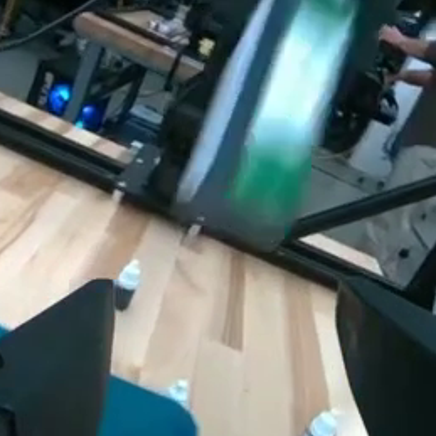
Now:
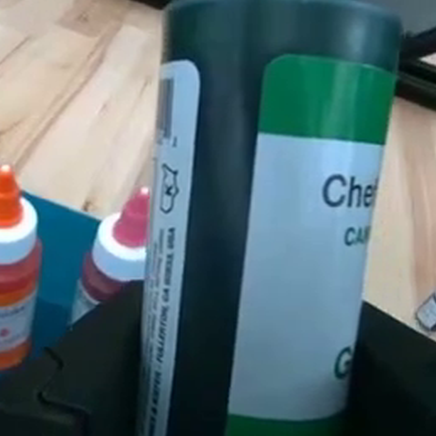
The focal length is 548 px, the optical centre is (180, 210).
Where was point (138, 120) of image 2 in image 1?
[61, 271]
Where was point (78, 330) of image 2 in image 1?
on the gripper
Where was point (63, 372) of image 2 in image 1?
on the gripper
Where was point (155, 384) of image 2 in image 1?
moved
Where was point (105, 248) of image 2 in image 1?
hidden
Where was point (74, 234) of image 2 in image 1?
hidden
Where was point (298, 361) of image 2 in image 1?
moved
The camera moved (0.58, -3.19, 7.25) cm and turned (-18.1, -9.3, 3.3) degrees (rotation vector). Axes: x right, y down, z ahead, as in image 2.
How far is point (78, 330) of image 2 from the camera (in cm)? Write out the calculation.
Match in image 1: it moves with the camera, so can't triangulate
Estimated depth ≈ 8.0 cm
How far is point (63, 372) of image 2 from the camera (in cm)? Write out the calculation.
Match in image 1: it moves with the camera, so can't triangulate
Estimated depth ≈ 6.7 cm
